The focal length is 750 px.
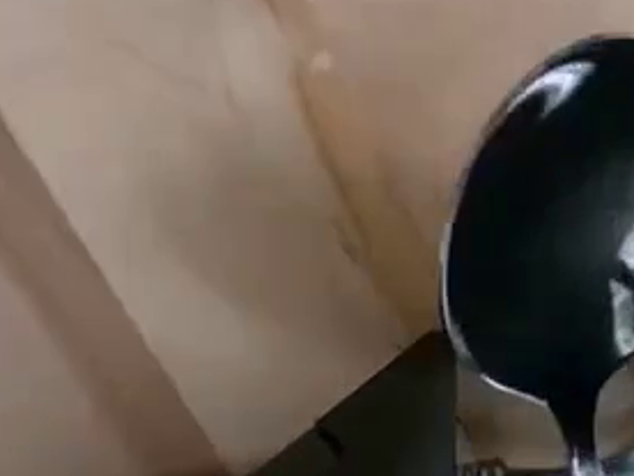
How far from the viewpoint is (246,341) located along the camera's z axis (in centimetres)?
11.5

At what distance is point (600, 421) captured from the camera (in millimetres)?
107

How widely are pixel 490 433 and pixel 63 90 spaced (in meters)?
0.08

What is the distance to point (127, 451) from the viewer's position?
0.12 m

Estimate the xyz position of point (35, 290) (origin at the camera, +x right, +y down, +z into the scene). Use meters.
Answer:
(-0.039, 0.008, 0.118)

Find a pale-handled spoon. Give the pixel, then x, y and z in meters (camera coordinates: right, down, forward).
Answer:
(582, 258), at (0.034, 0.003, 0.091)

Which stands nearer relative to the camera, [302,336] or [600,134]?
[600,134]

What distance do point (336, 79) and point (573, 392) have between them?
0.05 metres

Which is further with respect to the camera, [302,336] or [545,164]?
[302,336]

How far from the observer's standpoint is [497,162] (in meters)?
0.09

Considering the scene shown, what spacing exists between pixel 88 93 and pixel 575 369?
7.5cm

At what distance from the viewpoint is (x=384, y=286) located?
108 millimetres

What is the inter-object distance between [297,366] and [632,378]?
1.98 inches

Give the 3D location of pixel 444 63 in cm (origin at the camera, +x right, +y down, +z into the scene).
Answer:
(1.7, -2.3, 9.7)

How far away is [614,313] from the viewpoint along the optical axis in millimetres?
93

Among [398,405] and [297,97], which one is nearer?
[398,405]

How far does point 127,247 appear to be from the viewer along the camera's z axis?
114 millimetres

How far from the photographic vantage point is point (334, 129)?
103 mm
